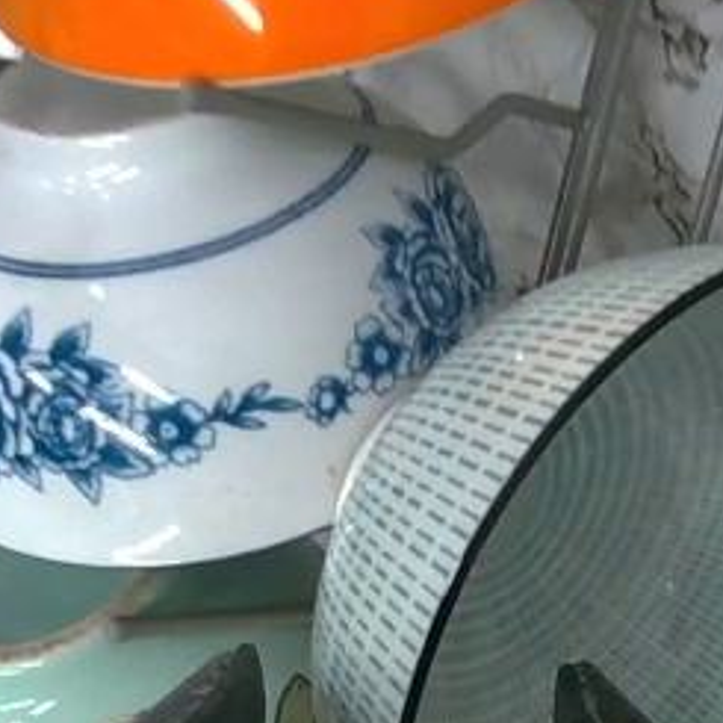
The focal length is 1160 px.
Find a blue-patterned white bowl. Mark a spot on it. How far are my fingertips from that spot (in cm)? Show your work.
Where the fingertips would meet: at (403, 685), depth ≈ 14.9 cm
Blue-patterned white bowl: at (166, 311), depth ≈ 17.2 cm
Forward = object depth - fingertip depth = 17.2 - 14.9 = 2.3 cm
Right of the fingertips ≈ -3.6 cm
Down from the fingertips ≈ -5.3 cm
Distance = √(forward² + right² + down²) = √(2.3² + (-3.6)² + (-5.3)²) = 6.8 cm
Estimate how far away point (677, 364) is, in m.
0.171
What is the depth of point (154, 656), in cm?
19.7
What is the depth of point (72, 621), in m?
0.196
